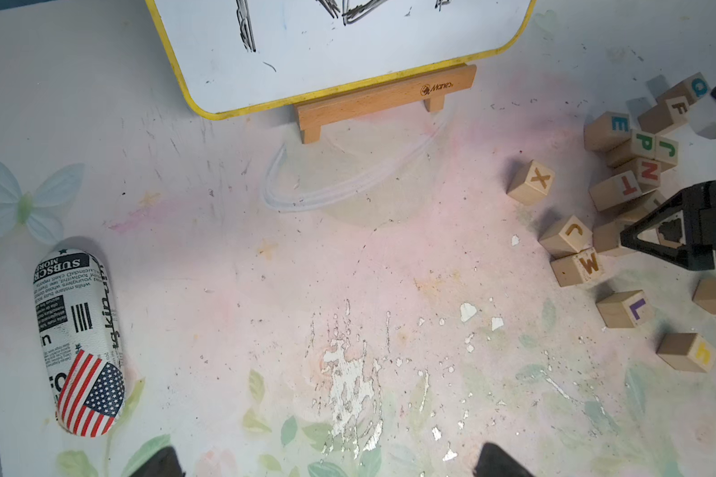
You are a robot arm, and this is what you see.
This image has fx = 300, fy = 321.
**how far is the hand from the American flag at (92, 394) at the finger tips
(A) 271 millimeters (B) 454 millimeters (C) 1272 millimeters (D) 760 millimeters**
A

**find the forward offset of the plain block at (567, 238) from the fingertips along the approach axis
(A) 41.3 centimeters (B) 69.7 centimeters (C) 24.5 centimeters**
C

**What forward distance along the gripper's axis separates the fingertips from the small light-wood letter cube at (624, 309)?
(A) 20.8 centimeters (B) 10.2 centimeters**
A

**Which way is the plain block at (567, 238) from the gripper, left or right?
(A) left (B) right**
B

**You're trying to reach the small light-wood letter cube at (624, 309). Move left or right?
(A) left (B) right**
B

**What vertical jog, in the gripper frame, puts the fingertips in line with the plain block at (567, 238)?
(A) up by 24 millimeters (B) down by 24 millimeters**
B

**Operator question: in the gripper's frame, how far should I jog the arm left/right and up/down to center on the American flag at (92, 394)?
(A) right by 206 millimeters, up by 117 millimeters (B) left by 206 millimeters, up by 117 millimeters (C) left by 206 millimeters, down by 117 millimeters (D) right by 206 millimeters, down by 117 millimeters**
C

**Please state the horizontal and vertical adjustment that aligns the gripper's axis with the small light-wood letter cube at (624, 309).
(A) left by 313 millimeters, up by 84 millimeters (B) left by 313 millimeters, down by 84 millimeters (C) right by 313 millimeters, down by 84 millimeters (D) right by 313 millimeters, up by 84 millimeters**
C

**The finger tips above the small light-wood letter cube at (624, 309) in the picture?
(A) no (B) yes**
A

